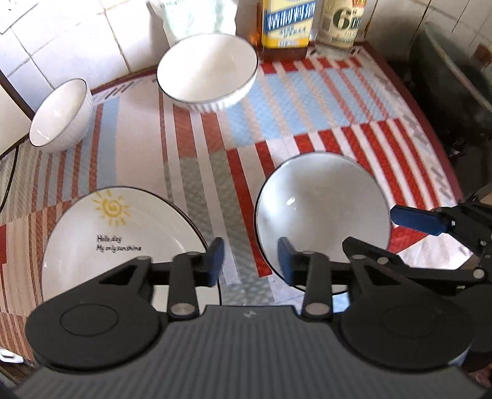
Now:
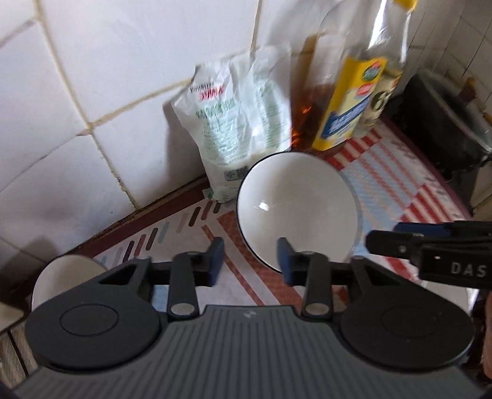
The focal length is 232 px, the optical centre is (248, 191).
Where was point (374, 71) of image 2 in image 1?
out of view
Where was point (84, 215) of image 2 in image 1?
[94, 66]
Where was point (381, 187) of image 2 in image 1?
[332, 96]
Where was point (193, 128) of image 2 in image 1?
[160, 15]
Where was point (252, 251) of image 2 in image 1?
[157, 77]
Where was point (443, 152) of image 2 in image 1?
[437, 102]
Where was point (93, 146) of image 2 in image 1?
[105, 22]
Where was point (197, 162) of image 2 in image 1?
hidden
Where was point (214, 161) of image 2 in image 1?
[170, 36]
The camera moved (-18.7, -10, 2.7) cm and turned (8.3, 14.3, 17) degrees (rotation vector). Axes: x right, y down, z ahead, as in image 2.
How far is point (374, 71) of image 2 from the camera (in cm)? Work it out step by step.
In image 1: out of view, so can't triangulate
Depth ≈ 18.5 cm
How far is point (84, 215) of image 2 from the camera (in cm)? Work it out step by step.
In image 1: (94, 66)
Lens distortion: too large to triangulate
Depth ≈ 18.9 cm
